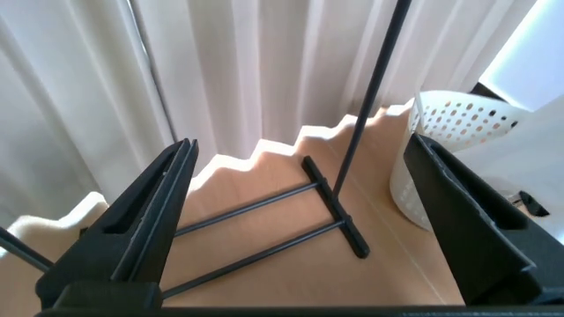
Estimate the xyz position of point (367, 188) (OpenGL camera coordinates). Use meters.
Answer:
(0.325, -0.114, -1.059)

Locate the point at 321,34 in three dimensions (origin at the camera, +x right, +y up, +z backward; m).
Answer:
(0.131, 0.376, -0.880)

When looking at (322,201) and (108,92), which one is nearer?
(108,92)

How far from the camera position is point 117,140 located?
80.4 cm

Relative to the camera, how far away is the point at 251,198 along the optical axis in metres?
1.011

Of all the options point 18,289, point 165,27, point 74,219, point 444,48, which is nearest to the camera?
point 165,27

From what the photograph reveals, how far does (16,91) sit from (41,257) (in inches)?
13.93

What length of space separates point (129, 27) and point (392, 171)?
885 mm

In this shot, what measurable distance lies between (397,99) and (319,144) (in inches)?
16.86

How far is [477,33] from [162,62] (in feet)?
3.858

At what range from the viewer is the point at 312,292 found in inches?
32.33

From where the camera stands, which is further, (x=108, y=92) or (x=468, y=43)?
(x=468, y=43)

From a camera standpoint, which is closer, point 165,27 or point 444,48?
point 165,27

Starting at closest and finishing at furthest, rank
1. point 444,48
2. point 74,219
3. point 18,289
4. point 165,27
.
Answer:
point 165,27 → point 18,289 → point 74,219 → point 444,48

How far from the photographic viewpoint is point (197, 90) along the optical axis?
2.644 feet

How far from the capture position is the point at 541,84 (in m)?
1.166

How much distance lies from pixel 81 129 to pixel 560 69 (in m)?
1.636

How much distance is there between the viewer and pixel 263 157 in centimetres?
113.2

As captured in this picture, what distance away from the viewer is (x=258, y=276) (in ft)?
2.766

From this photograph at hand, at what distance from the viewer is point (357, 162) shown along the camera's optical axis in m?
1.141

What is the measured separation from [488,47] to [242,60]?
1.111 m

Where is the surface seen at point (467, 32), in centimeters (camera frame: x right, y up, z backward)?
(72.7, 48.3, -109.8)

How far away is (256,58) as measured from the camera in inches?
33.12
